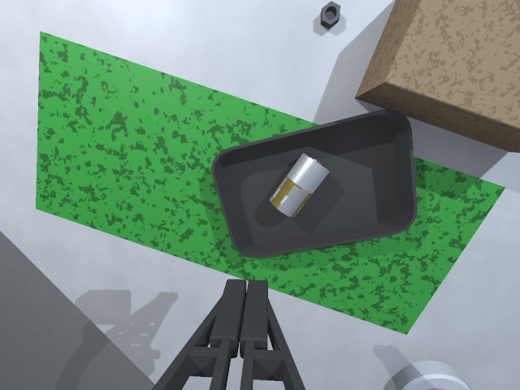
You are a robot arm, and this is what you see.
- Which is nearer to the fingertips of the gripper, the battery or the box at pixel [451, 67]?
- The battery.
- Distance from the jaw tips to the tray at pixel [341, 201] along the approach axis? Report lengths in mm.
- 142 millimetres.
- Is the tray sitting left or right of the fingertips?
- Right.
- left/right + up/down from the gripper axis to the nut
Report lengths in mm.
- 68 millimetres right, 191 millimetres up.
- left or right of the jaws: point [139, 226]
- Left.
